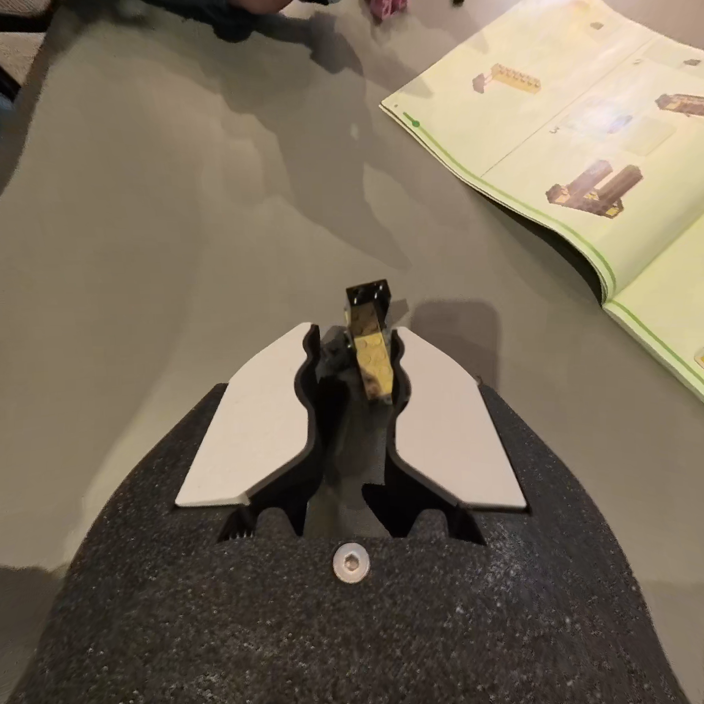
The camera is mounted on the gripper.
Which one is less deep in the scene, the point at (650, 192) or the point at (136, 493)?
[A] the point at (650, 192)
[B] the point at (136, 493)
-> [B]
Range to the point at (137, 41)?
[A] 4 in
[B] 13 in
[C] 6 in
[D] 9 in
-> [D]
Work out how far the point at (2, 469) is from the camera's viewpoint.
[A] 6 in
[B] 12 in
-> [A]
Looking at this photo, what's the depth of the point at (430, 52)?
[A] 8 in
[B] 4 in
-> [A]
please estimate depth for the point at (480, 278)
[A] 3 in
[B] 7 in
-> [B]
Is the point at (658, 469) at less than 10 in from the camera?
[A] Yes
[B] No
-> [A]
